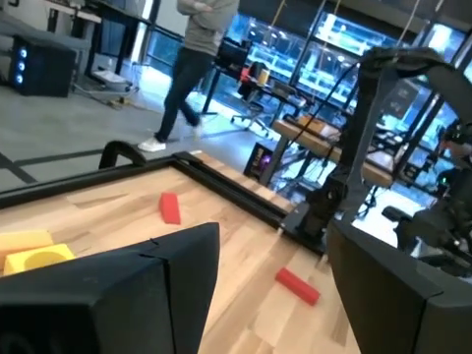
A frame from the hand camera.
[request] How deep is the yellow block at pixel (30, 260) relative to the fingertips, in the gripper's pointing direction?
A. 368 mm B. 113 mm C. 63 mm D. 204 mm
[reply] D
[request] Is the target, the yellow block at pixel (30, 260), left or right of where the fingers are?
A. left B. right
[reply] A
